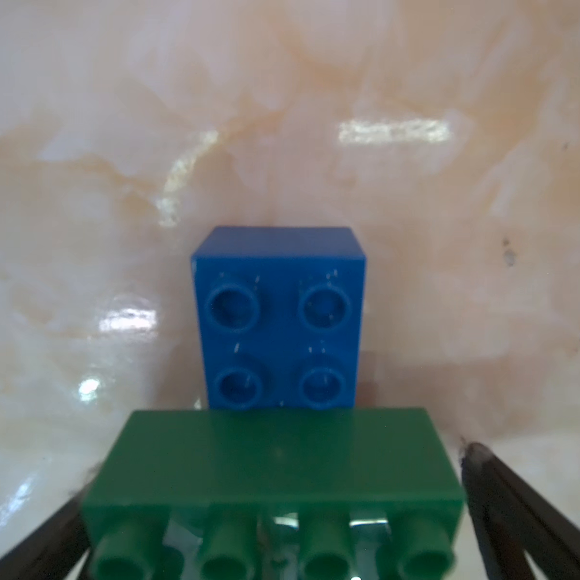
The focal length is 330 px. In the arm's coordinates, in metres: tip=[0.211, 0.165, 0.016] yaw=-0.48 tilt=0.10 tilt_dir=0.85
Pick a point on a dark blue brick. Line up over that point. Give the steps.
Dark blue brick: at (281, 317)
Where the gripper would land: (299, 448)
Gap right in the picture ≈ -0.004 m
Gap up in the picture ≈ 0.052 m
Picture right, in the arm's axes = (cos(yaw), sin(yaw)) = (cos(-0.48), sin(-0.48)) = (0.887, -0.462)
Picture up, in the arm's axes = (-sin(yaw), cos(yaw)) = (0.462, 0.887)
Move = gap right × picture right + gap up × picture up = -0.004 × (0.887, -0.462) + 0.052 × (0.462, 0.887) = (0.020, 0.048) m
Goal = tip + move = (0.211, 0.165) + (0.020, 0.048) = (0.231, 0.213) m
Length of the move = √(0.020² + 0.048²) = 0.052 m
Lined up already (within 0.02 m)? 0.052 ≥ 0.02, so no
